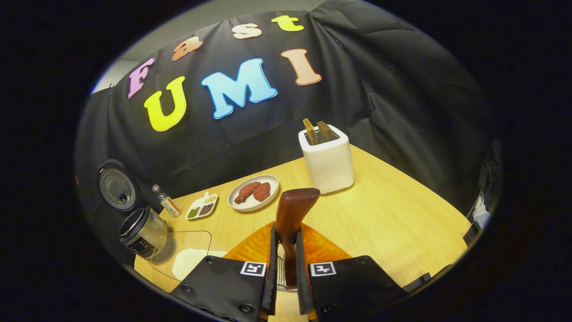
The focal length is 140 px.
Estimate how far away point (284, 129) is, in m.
0.77
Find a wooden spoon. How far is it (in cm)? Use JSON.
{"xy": [293, 214], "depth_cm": 10.3}
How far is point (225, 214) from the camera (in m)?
0.44
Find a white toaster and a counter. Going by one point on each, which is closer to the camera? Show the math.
White toaster: at (327, 161), depth ≈ 33.5 cm
Counter: at (393, 214), depth ≈ 24.2 cm
Comparison: 24.2 < 33.5
Answer: counter
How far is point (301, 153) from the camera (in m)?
0.84
